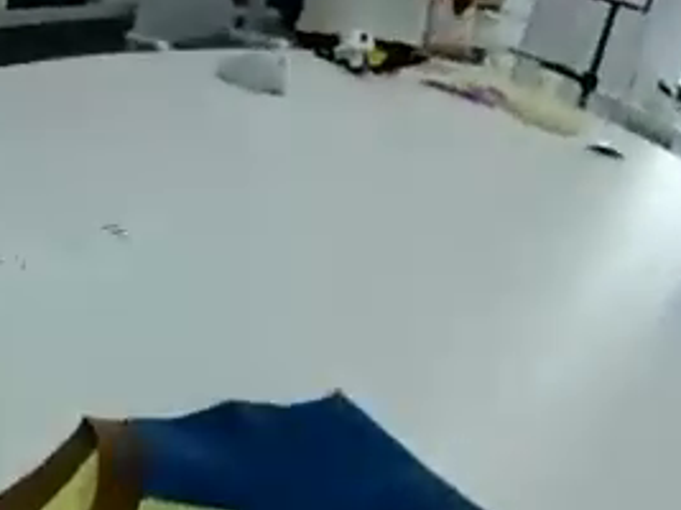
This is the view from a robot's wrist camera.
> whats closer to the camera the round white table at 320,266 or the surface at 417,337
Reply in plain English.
Measured from the camera, the closer of the round white table at 320,266 and the surface at 417,337 is the surface at 417,337.
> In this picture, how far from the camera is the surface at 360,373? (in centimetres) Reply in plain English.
The estimated depth of the surface at 360,373 from the camera is 30.0 centimetres.
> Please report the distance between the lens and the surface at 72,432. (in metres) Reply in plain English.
The distance from the camera to the surface at 72,432 is 0.219 metres.
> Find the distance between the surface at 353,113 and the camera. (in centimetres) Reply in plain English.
The surface at 353,113 has a depth from the camera of 78.3 centimetres.
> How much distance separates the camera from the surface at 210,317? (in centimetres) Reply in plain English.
The estimated depth of the surface at 210,317 from the camera is 31.3 centimetres.
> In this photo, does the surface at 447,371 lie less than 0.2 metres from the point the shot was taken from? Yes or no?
No
